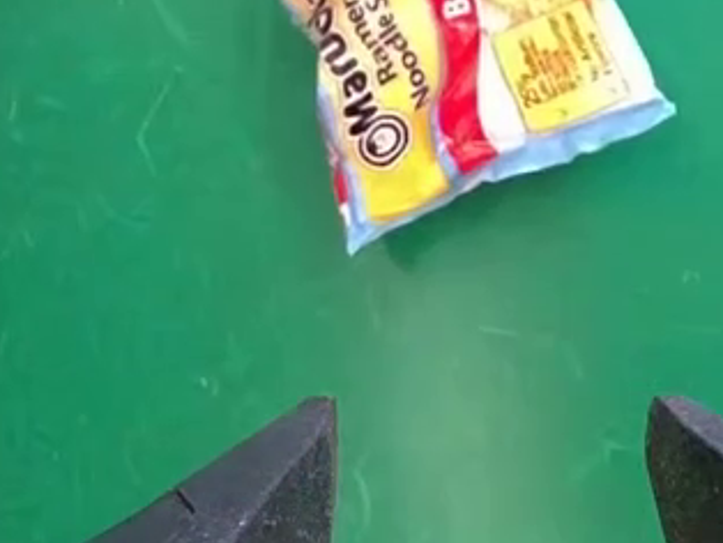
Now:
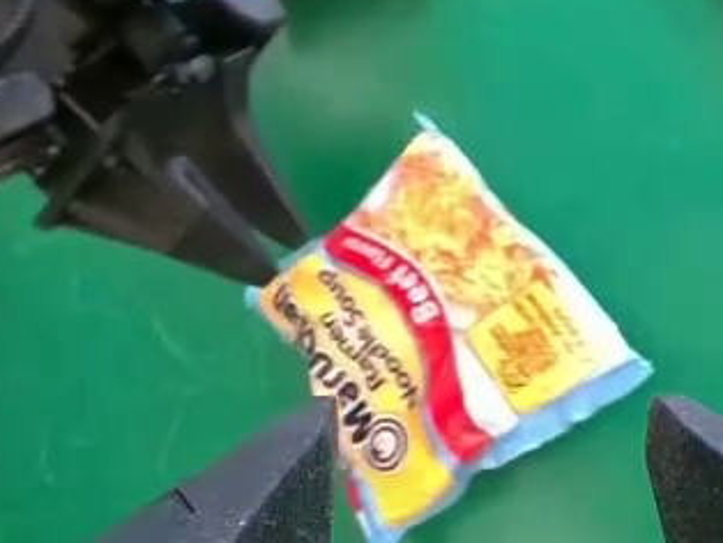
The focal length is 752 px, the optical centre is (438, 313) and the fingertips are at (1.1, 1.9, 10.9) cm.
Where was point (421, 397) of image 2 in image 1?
[432, 98]
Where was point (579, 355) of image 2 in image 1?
[604, 83]
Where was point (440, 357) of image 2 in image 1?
[462, 58]
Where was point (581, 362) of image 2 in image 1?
[605, 91]
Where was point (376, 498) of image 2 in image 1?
[364, 193]
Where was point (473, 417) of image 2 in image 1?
[482, 126]
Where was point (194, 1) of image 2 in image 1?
out of view
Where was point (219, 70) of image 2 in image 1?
out of view
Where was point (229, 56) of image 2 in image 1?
out of view
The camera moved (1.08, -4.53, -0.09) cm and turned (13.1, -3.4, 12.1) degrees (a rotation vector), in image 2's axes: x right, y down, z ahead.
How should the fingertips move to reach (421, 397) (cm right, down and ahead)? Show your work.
In image 1: (432, 98)
Lens distortion: small
With the camera's turn undone = (432, 98) rotated by (-13.1, 3.4, -12.1) degrees = (450, 275)
Shift in y = 275 - 397 = -122 px
Pixels from centre = 275 - 313 = -38 px
Depth = (focal length * move down - pixels from centre * move ahead) / shift = (752 * (-4.53) - (-38) * (-0.09)) / (-122) = (-3406.56 - 3.42) / (-122) = -3409.98 / (-122) = 28.0 cm
Right of the camera = (x - centre x) * depth / focal length = (421 - 438) * 28.0 / 752 = -0.6 cm
Down from the camera = (y - centre y) * depth / focal length = (397 - 313) * 28.0 / 752 = 3.1 cm
Offset = (right, down, depth) - fingertips = (-0.6, 3.1, 28.0) - (1.1, 1.9, 10.9) = (-1.7, 1.2, 17.1) cm
Between the fingers? no
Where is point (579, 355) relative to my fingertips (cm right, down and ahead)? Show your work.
In image 1: (604, 83)
Lens distortion: small
With the camera's turn undone = (604, 83) rotated by (-13.1, 3.4, -12.1) degrees = (610, 226)
Shift in y = 226 - 355 = -129 px
Pixels from centre = 226 - 313 = -87 px
Depth = (focal length * move down - pixels from centre * move ahead) / shift = (752 * (-4.53) - (-87) * (-0.09)) / (-129) = (-3406.56 - 7.83) / (-129) = -3414.39 / (-129) = 26.5 cm
Right of the camera = (x - centre x) * depth / focal length = (579 - 438) * 26.5 / 752 = 5.0 cm
Down from the camera = (y - centre y) * depth / focal length = (355 - 313) * 26.5 / 752 = 1.5 cm
Offset = (right, down, depth) - fingertips = (5.0, 1.5, 26.5) - (1.1, 1.9, 10.9) = (3.9, -0.4, 15.6) cm
Between the fingers? no
